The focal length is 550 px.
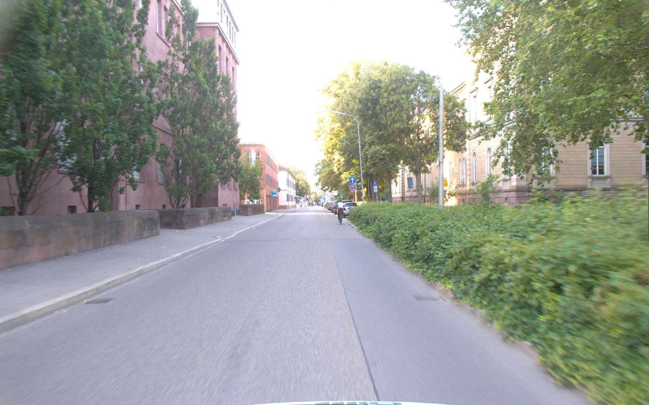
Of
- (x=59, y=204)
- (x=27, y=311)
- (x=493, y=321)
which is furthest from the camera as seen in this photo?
(x=59, y=204)

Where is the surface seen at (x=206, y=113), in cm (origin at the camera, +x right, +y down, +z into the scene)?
(-804, -537, 3563)

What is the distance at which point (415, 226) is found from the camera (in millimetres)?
13852

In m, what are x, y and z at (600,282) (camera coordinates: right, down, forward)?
(2.83, 0.83, 5.71)

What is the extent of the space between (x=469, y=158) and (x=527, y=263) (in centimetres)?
6039

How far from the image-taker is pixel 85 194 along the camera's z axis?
75.0 feet

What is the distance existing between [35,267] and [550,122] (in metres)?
23.8

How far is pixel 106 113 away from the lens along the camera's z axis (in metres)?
15.6

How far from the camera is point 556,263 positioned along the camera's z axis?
5.93 meters

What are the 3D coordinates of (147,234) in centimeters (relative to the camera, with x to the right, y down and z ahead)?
(-722, 132, 2163)

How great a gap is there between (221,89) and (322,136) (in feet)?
106

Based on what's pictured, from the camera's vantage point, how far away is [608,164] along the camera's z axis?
5059cm

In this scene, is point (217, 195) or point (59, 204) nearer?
point (59, 204)

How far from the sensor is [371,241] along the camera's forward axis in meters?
21.7

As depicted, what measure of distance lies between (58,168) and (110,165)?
5.84 feet

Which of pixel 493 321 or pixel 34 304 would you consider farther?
pixel 34 304

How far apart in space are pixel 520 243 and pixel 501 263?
0.41 meters

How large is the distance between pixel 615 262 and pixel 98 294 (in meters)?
8.50

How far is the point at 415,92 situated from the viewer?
28.1 meters

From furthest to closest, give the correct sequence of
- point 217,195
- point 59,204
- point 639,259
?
point 217,195 → point 59,204 → point 639,259

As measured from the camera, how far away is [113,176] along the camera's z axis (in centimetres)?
1897

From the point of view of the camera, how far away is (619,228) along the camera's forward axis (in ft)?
21.2

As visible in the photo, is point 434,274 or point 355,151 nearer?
point 434,274
